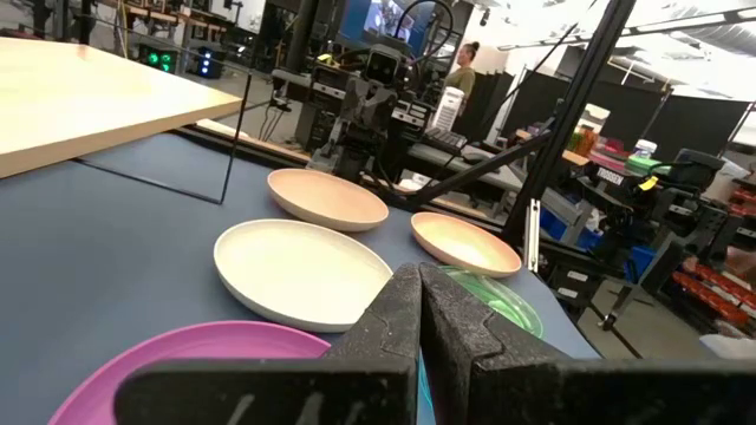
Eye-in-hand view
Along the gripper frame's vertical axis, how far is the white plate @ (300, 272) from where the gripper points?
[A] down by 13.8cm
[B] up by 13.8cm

A

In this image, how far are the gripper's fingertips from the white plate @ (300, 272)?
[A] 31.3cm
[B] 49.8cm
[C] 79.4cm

A

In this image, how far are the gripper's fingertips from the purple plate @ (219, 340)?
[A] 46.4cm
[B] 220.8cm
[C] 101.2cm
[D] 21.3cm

D

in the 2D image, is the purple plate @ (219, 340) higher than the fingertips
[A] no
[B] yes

A

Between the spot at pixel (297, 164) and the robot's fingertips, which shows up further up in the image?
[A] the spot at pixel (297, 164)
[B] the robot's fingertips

A

